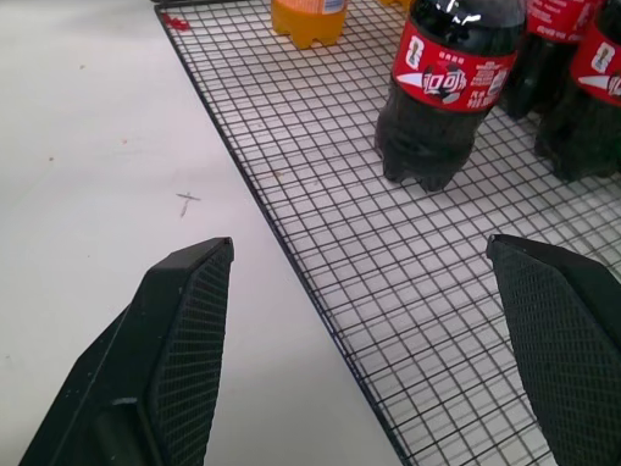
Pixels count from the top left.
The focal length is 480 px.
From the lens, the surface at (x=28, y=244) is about 0.243 meters away.
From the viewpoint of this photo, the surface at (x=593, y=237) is 0.299 meters away.
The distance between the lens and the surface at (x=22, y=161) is 0.278 meters.
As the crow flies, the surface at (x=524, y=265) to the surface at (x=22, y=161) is 0.286 meters.
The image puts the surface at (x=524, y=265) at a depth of 0.088 meters.
